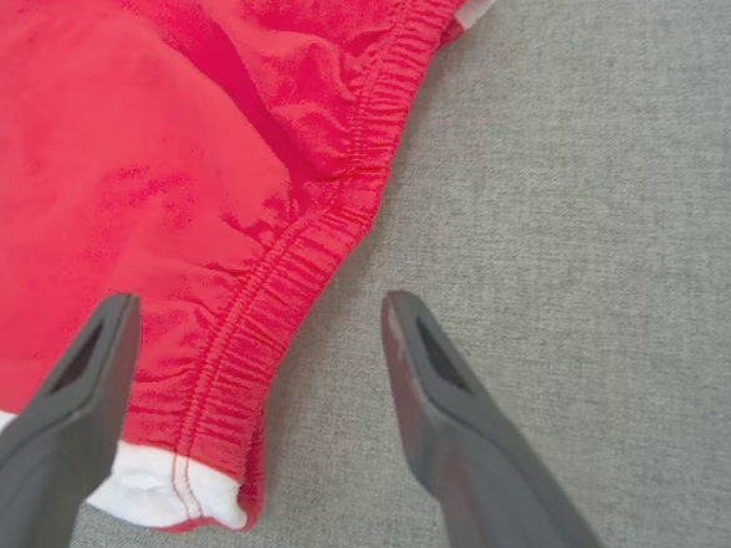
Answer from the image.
Measured from the camera, point column 91, row 255 is 0.188 m away.
In this image, the depth of point column 578, row 24 is roughly 0.208 m.
As the crow flies, point column 165, row 286 to point column 91, row 255 is 0.038 m.
